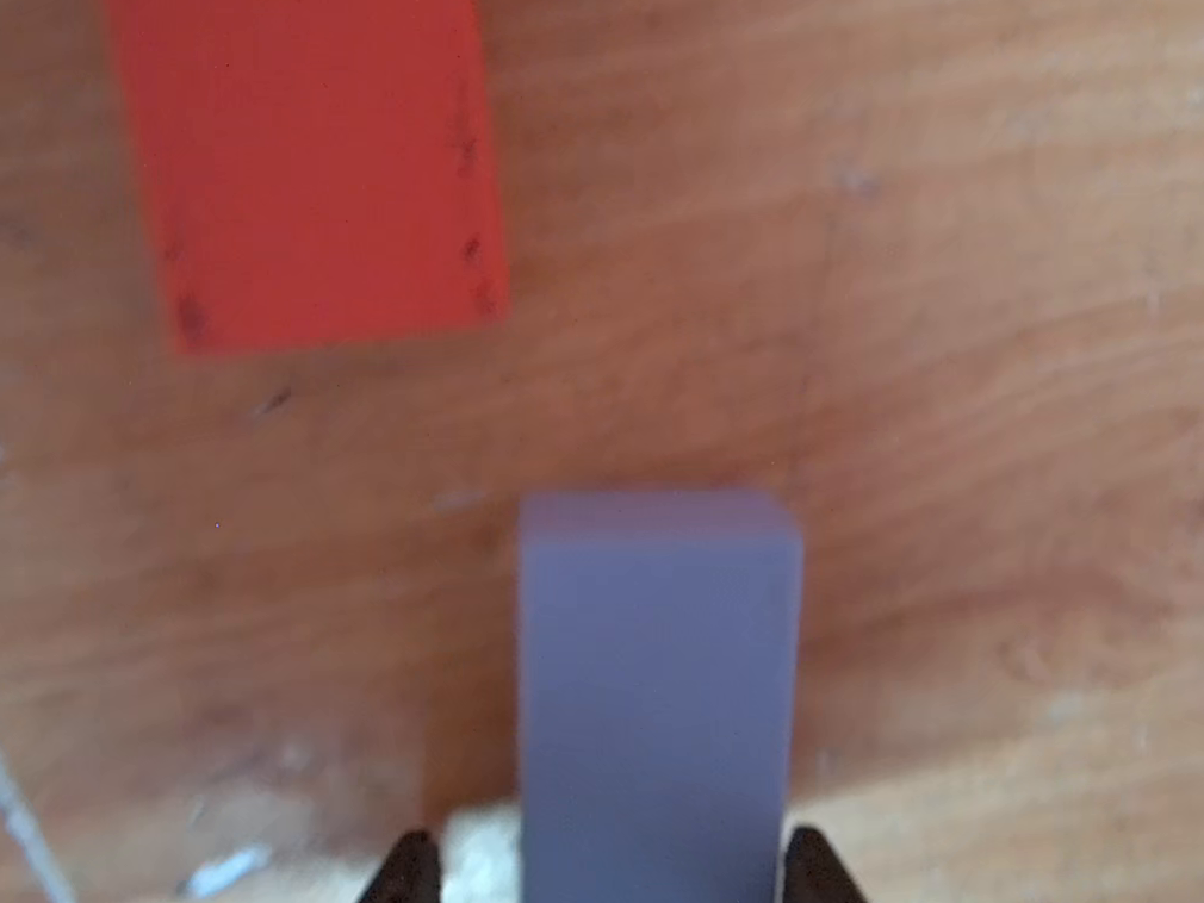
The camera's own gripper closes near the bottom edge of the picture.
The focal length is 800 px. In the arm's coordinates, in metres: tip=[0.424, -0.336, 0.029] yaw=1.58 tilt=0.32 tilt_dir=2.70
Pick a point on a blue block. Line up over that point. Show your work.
Blue block: at (653, 716)
Where the gripper would land: (610, 870)
Offset right in the image ≈ 0.002 m
Offset up in the image ≈ 0.026 m
Image right, in the arm's axes = (cos(yaw), sin(yaw)) = (cos(1.58), sin(1.58)) = (-0.009, 1.000)
Image up, in the arm's axes = (-sin(yaw), cos(yaw)) = (-1.000, -0.009)
Move = offset right × image right + offset up × image up = 0.002 × (-0.009, 1.000) + 0.026 × (-1.000, -0.009) = (-0.026, 0.002) m
New position = tip + move = (0.424, -0.336) + (-0.026, 0.002) = (0.398, -0.334) m
Distance to move = √((-0.026)² + 0.002²) = 0.026 m
Already lined up (within 0.02 m)? 0.026 ≥ 0.02, so no
